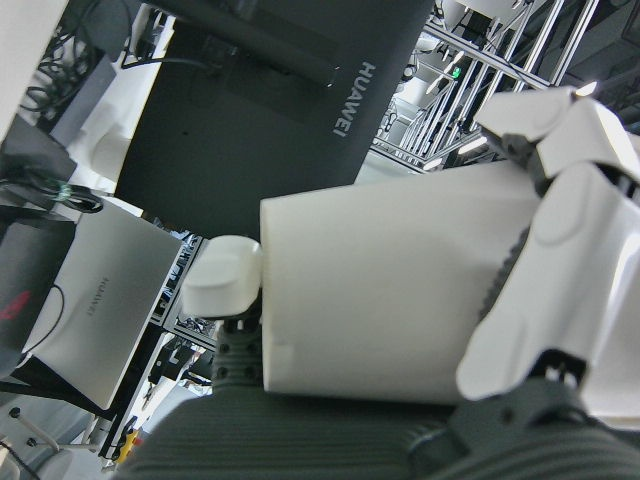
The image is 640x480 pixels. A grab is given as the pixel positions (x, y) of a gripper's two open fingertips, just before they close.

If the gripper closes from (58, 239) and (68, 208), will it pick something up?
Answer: No

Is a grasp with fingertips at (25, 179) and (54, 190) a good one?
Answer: No

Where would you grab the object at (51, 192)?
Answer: [[43, 206], [58, 170]]

